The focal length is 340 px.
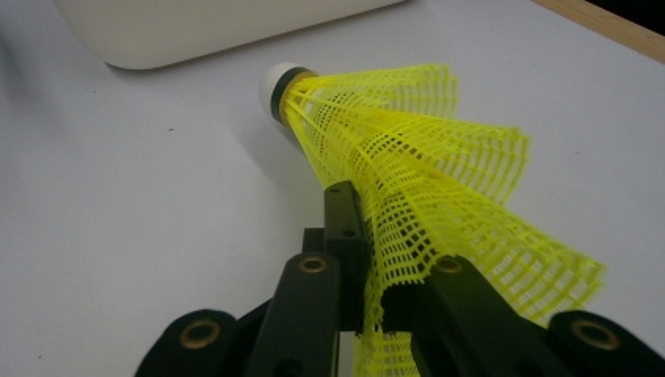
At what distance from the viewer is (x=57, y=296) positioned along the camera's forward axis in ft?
0.393

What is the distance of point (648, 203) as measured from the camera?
0.526 feet

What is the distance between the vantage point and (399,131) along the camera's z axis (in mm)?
126

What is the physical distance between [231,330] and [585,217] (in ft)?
0.537

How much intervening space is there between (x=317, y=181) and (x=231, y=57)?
106mm

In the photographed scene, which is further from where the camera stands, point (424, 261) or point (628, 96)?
point (628, 96)

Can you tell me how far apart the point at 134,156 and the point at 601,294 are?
20.1 centimetres

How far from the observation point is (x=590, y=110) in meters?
0.198

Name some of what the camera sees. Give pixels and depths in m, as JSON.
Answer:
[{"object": "nose", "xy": [276, 84], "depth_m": 0.152}]

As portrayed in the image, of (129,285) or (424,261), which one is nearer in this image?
(424,261)

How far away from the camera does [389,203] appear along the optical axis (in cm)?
9.3

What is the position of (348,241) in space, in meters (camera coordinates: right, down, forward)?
(0.004, 0.012, 0.078)

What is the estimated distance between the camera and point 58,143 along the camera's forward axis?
160 millimetres

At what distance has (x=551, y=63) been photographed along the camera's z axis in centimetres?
22.4

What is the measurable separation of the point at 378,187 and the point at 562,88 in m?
0.180

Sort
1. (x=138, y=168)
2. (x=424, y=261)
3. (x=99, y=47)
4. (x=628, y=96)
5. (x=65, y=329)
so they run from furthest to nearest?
(x=628, y=96)
(x=99, y=47)
(x=138, y=168)
(x=65, y=329)
(x=424, y=261)

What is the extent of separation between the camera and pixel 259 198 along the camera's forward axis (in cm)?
14.9

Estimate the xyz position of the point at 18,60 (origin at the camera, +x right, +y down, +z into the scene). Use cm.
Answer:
(-17.8, -7.3, 19.2)
